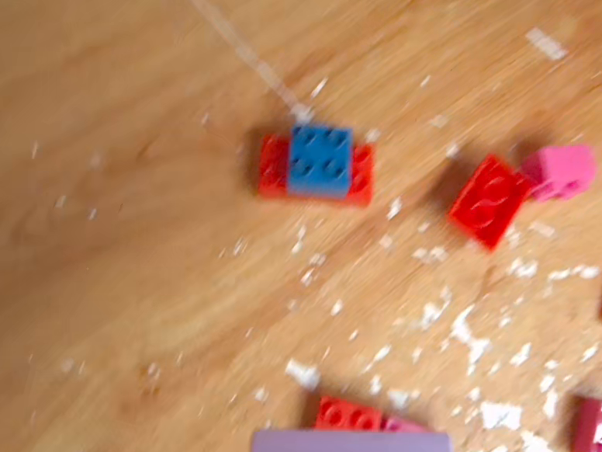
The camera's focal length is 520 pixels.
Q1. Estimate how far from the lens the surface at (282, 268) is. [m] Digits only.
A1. 0.295

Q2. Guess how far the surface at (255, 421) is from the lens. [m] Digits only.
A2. 0.279

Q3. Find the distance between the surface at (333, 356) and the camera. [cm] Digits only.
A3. 28.7

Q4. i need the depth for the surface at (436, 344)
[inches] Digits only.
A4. 11.5

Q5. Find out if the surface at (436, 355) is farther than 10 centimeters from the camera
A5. Yes.

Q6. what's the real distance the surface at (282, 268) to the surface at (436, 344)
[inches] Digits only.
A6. 3.7

